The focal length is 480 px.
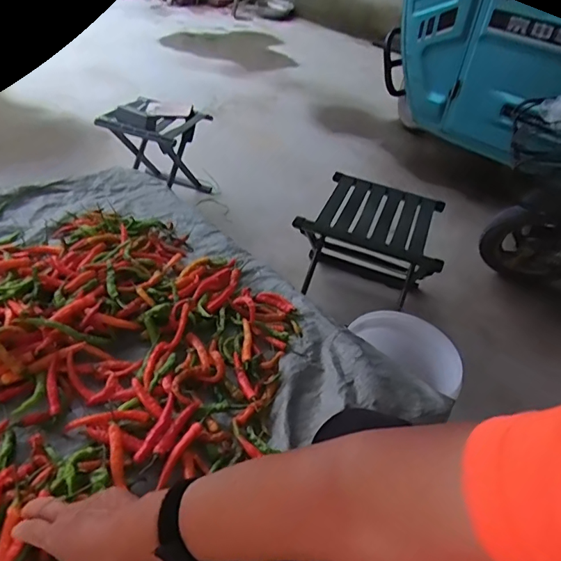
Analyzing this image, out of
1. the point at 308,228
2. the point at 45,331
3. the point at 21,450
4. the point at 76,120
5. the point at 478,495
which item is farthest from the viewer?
the point at 76,120

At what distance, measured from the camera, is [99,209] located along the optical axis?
105.8cm

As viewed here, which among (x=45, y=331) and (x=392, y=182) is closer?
(x=45, y=331)

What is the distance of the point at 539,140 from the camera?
1.481 metres

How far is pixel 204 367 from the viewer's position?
2.466ft

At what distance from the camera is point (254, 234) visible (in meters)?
1.784

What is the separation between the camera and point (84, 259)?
0.902 meters

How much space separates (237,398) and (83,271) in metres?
0.352

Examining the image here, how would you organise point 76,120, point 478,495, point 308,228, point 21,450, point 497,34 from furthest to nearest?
point 76,120 → point 497,34 → point 308,228 → point 21,450 → point 478,495

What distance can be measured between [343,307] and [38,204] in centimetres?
93.7

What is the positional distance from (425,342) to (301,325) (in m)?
0.340

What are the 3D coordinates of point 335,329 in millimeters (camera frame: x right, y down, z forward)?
(105, 93, 913)

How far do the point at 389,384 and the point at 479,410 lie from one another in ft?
2.103

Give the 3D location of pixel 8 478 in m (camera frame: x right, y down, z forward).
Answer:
(-0.300, 0.218, 0.531)

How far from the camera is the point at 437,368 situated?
107.6 centimetres

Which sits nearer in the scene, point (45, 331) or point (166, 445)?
point (166, 445)

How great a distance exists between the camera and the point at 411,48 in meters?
1.860

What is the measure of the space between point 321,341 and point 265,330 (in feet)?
0.355

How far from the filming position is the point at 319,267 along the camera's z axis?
5.238ft

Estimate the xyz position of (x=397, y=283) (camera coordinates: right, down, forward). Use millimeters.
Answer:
(376, 10, 1555)

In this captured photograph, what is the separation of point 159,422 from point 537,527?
520 mm

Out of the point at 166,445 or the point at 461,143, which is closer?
the point at 166,445

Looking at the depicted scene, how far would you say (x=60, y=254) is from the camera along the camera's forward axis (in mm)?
889
